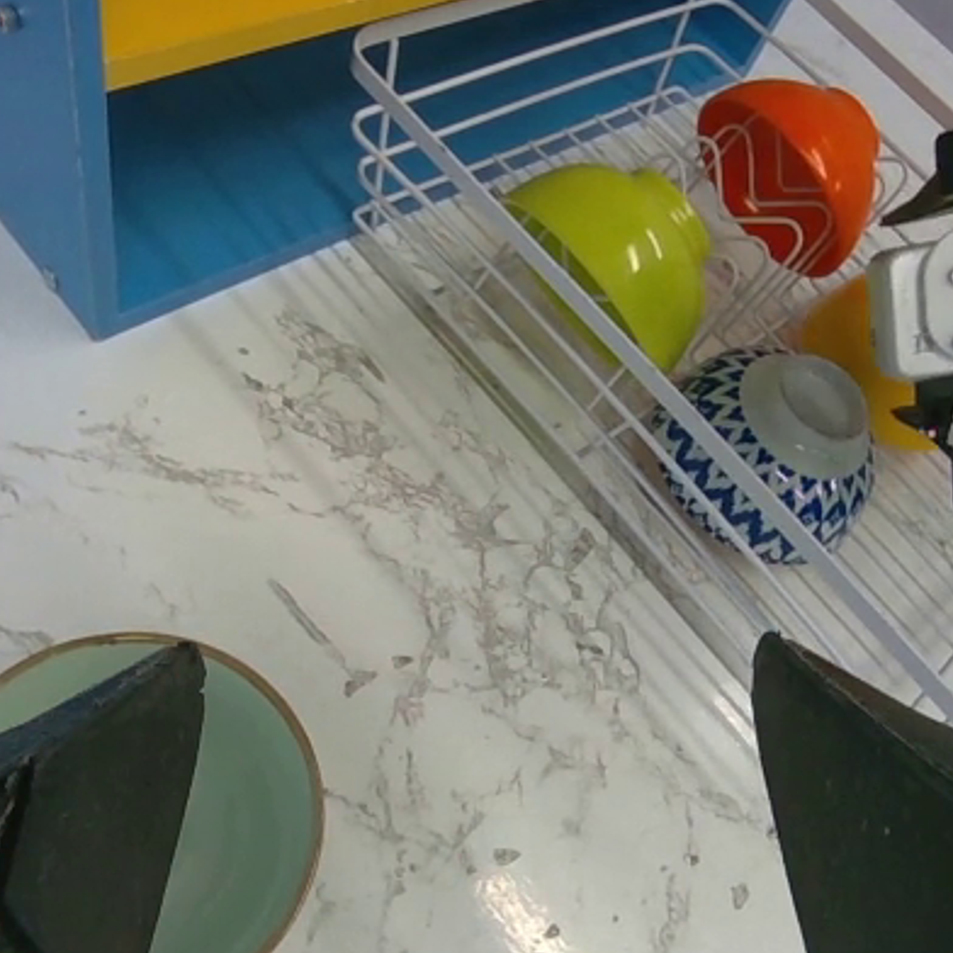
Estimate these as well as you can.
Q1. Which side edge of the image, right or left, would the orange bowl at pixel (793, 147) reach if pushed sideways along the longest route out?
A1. Left.

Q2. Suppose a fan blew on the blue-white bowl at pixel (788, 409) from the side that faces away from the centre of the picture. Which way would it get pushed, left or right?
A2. Left.

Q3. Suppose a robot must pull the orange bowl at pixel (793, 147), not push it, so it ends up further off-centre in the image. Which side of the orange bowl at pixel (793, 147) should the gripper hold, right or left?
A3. Right.

